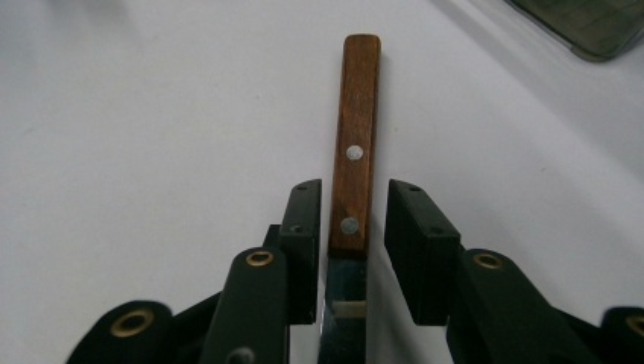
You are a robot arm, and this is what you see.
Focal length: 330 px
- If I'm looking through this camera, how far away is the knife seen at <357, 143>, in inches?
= 4.1
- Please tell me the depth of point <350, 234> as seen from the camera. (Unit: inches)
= 3.6
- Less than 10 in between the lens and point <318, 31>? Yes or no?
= Yes
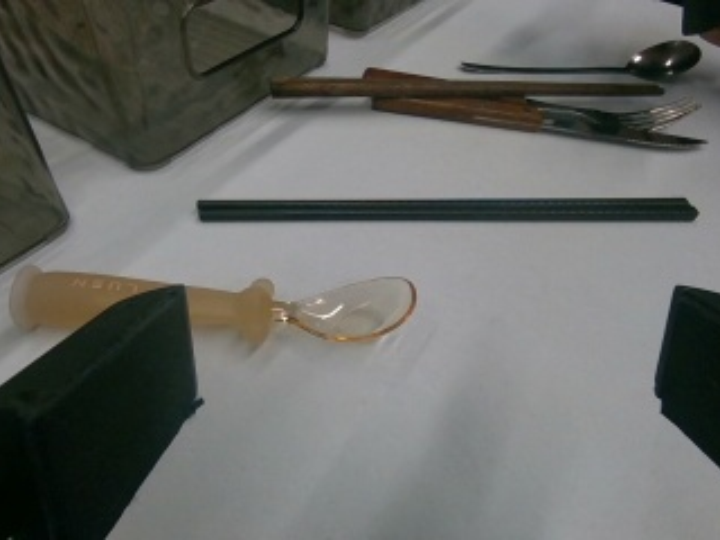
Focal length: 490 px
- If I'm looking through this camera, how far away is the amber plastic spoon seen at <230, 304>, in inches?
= 6.5
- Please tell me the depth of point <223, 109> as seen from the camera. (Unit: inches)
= 9.5
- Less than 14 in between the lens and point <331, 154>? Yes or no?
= Yes
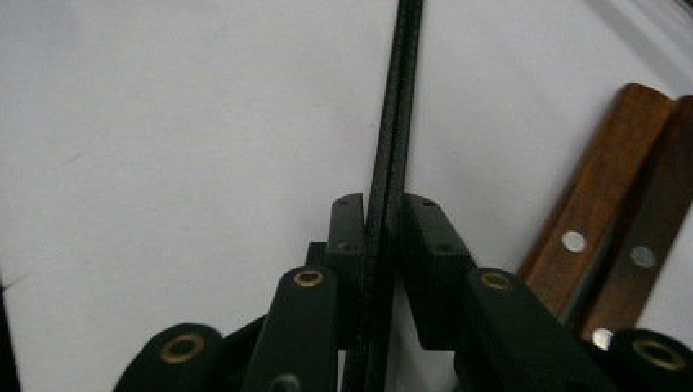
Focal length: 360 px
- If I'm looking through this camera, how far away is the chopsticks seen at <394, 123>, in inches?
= 4.9
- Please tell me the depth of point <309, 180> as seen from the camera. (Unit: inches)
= 4.8
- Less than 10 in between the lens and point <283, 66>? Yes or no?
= Yes
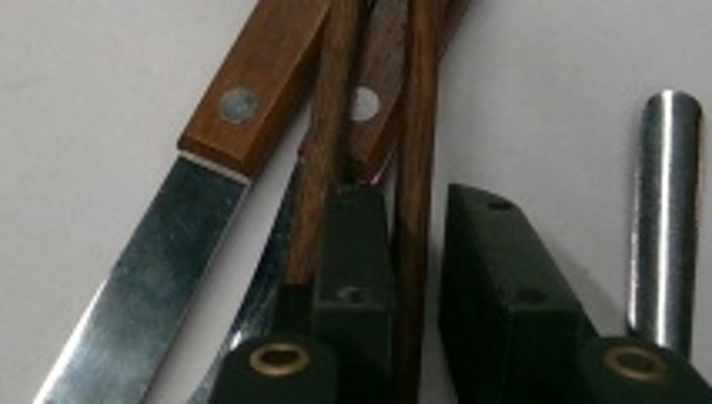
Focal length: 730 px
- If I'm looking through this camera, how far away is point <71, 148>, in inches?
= 4.9
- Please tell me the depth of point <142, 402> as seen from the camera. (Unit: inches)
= 4.2
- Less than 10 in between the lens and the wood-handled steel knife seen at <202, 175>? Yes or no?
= Yes
